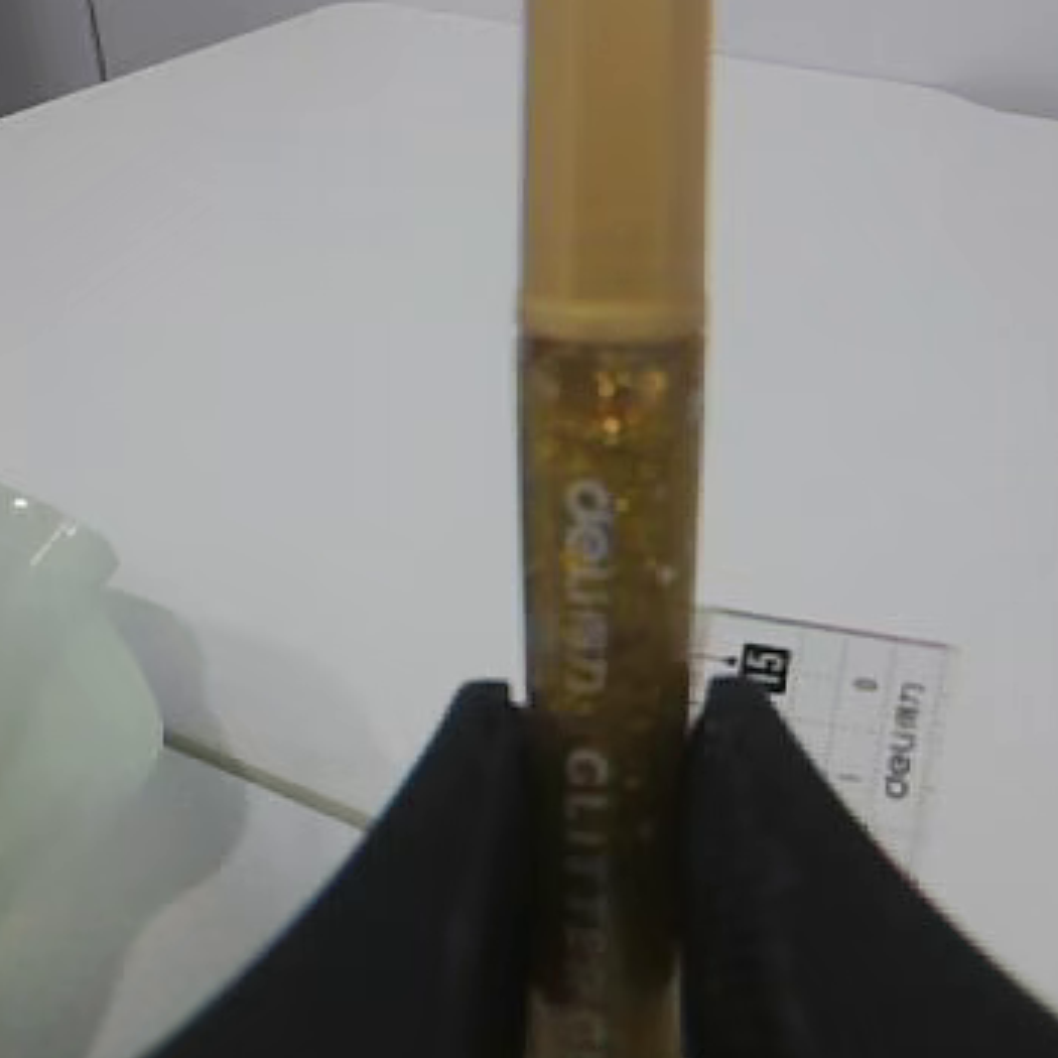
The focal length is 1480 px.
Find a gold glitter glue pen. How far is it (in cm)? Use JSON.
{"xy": [615, 349], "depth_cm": 10.1}
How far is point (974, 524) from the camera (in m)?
0.438
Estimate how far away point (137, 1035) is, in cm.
28.5
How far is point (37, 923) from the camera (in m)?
0.309
